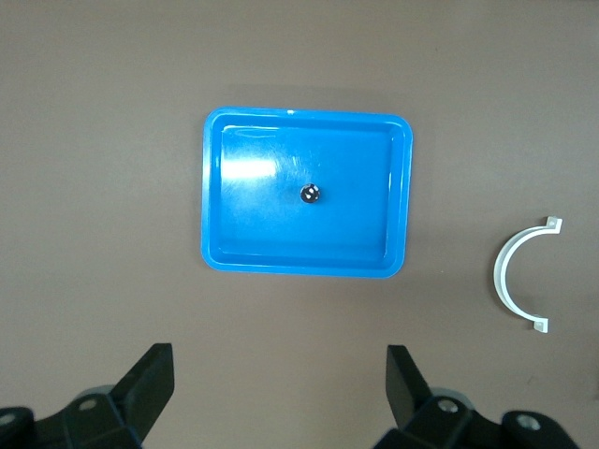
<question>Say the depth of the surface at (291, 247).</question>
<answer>About 62.0 cm.</answer>
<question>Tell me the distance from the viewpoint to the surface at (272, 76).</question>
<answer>About 59.4 cm.</answer>
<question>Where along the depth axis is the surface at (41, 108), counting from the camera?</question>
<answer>About 59.5 cm.</answer>
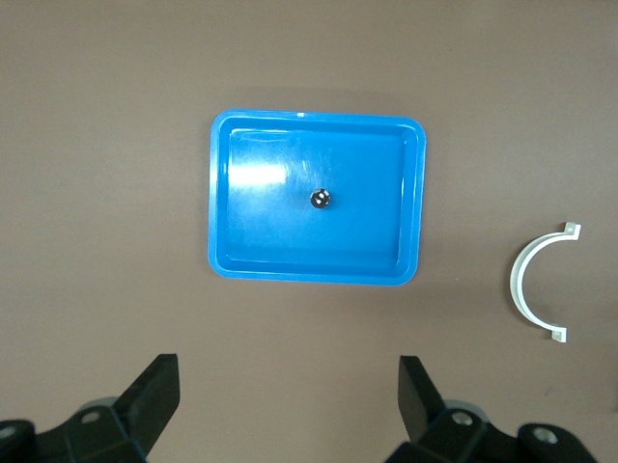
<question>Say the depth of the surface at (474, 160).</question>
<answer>About 60.8 cm.</answer>
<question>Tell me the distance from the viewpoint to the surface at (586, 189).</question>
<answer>About 61.3 cm.</answer>
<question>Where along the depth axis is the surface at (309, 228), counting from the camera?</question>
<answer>About 61.7 cm.</answer>
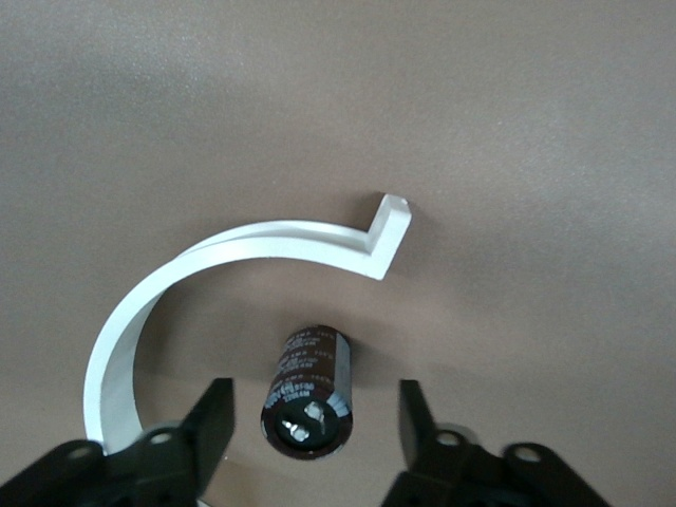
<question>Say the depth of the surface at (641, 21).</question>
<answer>About 13.6 cm.</answer>
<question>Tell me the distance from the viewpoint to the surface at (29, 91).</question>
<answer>About 14.7 cm.</answer>
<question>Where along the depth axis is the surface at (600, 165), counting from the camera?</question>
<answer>About 14.8 cm.</answer>
